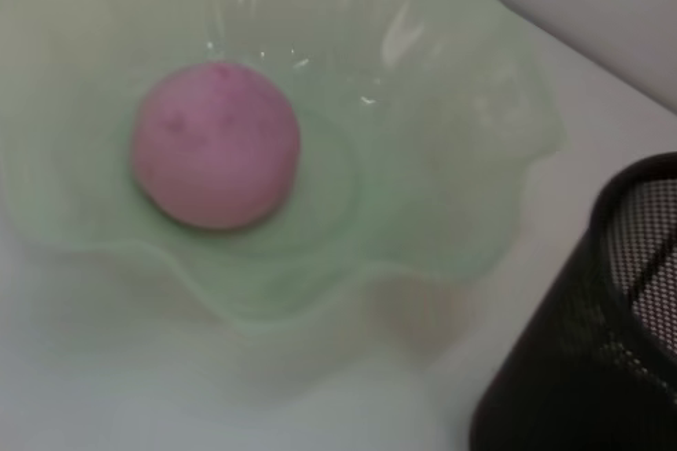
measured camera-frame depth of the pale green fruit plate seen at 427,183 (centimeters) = 34.4
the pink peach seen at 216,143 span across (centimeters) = 6.5
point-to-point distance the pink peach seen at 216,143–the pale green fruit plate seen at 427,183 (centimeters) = 9.4
